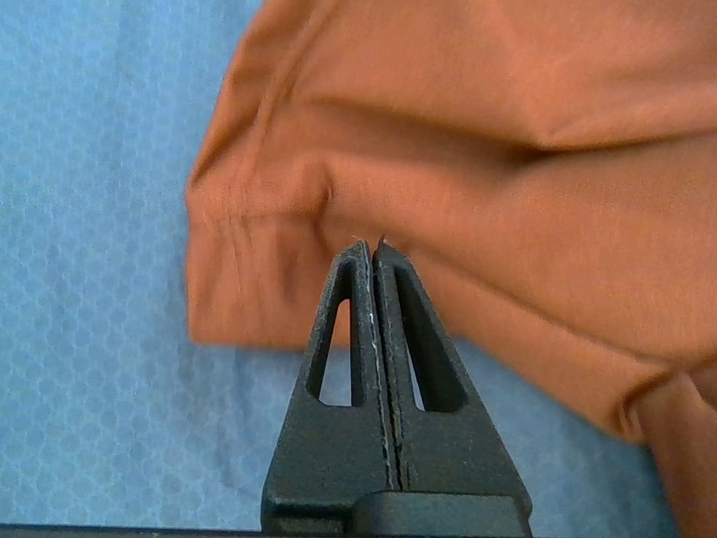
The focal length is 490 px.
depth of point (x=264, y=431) Roughly 0.163m.
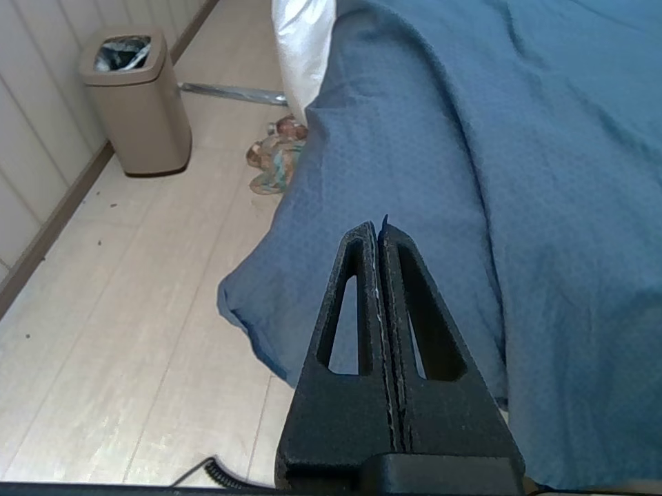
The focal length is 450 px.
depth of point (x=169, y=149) Roughly 1.226m.
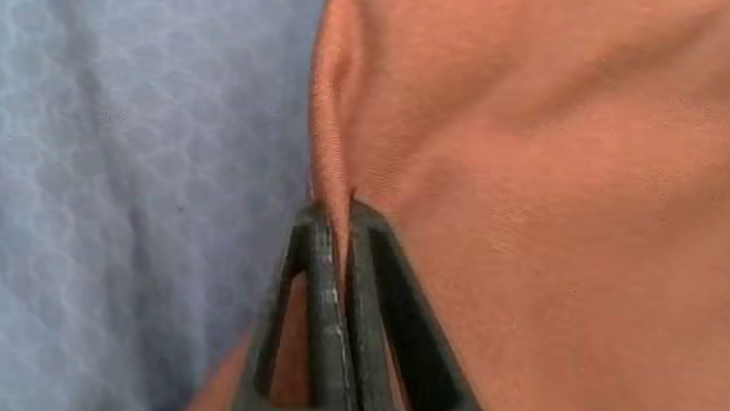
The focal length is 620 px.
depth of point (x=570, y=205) Roughly 0.150m.
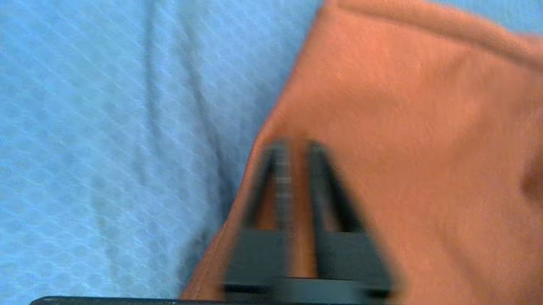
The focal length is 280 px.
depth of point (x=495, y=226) Roughly 0.149m.
